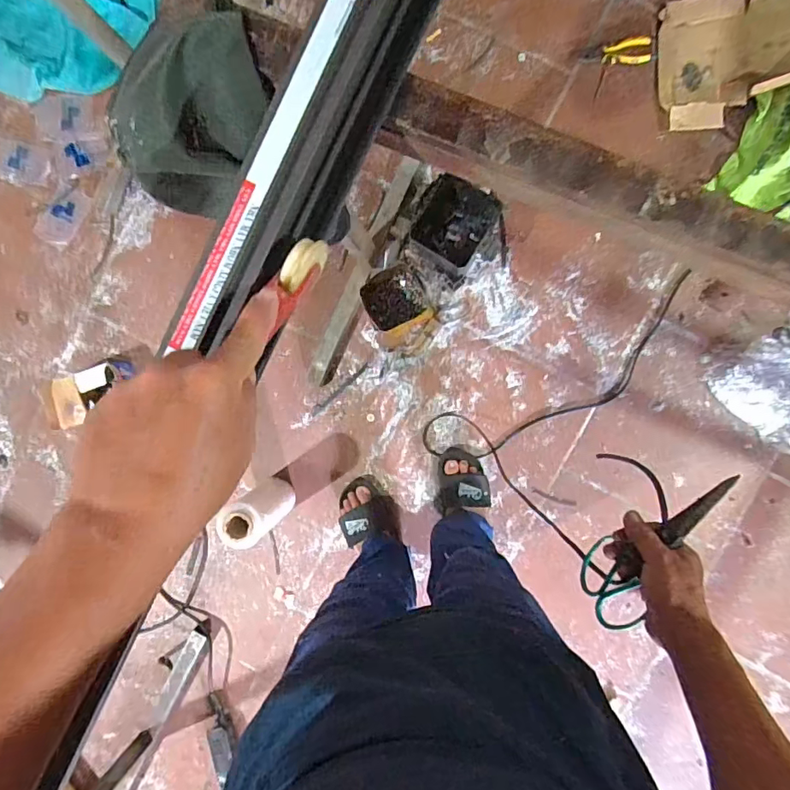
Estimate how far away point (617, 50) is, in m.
1.128
